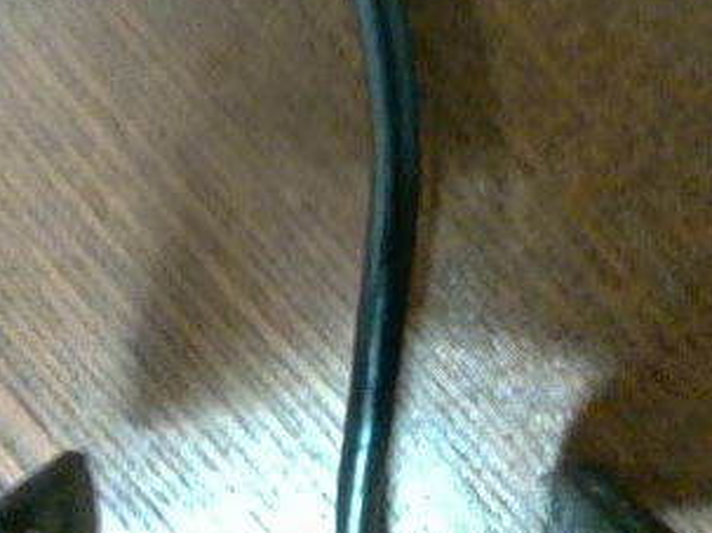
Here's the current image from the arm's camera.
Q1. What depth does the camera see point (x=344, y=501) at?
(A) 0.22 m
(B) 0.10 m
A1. B

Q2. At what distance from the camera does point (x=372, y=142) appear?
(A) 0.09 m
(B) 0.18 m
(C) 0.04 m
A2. A

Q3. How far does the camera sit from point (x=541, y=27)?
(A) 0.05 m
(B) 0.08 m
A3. B

